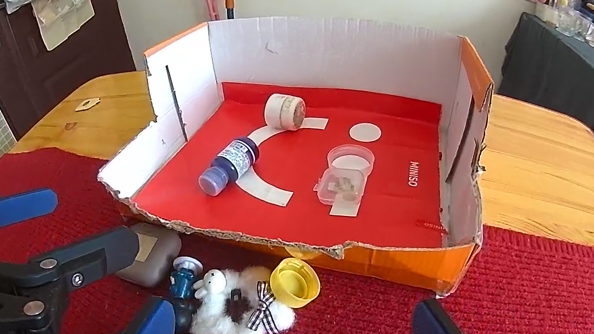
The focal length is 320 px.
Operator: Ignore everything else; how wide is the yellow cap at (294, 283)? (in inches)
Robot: Approx. 1.2 in
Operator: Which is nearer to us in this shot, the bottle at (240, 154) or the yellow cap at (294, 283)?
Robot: The yellow cap
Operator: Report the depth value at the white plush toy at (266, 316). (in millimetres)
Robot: Approx. 181 mm
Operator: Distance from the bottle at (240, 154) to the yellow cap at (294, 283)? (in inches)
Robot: Approx. 4.8 in
